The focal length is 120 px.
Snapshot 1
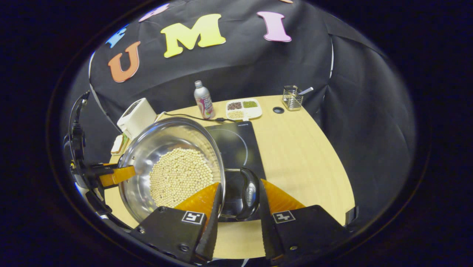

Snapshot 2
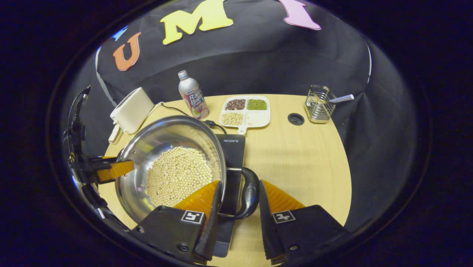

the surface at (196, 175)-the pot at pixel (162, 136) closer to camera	surface at (196, 175)
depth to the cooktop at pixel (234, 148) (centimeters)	24
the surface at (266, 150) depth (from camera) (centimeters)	28
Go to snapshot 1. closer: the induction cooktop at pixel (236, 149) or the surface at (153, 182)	surface at (153, 182)
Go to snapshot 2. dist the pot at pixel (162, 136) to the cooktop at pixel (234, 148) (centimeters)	17
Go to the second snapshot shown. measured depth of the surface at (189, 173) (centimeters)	20
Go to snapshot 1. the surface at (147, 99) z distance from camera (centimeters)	58
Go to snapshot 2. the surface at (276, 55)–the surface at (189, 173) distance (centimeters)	53
